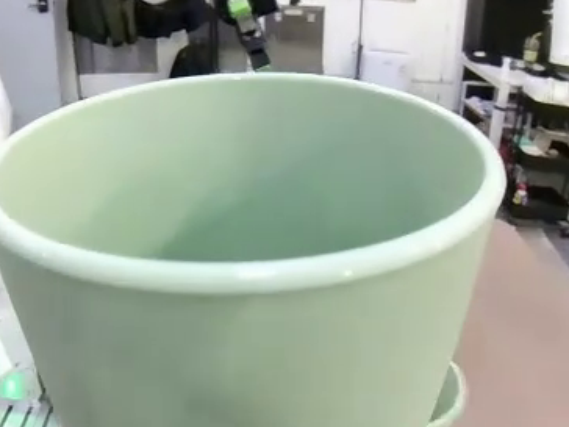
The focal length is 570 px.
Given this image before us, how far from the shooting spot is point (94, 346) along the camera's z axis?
0.062 meters

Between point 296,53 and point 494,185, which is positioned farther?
point 296,53

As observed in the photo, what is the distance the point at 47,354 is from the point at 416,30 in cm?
429.4

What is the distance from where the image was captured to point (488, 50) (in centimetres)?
416.5

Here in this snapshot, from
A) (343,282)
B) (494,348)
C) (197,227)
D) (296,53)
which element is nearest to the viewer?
(343,282)

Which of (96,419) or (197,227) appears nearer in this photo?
(96,419)

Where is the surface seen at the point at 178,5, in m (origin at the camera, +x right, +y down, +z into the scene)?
(-0.675, -1.391, 3.559)

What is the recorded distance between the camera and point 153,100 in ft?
0.374

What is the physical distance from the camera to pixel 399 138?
10.8cm

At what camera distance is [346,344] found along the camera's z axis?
62mm

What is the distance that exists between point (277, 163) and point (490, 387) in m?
0.511

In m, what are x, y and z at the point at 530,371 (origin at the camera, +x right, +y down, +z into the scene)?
(0.274, 0.167, 0.569)

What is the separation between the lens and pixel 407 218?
10.8 cm

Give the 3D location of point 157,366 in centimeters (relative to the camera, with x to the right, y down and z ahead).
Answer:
(-1.4, 1.7, 6.1)

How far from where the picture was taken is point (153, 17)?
360.6 centimetres

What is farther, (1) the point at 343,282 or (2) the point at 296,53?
(2) the point at 296,53

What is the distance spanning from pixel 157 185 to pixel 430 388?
0.071m

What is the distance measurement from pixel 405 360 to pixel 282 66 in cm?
417.7

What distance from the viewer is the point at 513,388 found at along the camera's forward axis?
546mm

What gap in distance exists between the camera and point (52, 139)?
9.8 cm

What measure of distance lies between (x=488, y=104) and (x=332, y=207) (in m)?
3.193

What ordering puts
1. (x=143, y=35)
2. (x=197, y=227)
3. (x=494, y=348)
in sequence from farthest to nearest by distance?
(x=143, y=35) > (x=494, y=348) > (x=197, y=227)

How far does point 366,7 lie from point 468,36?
0.841 meters
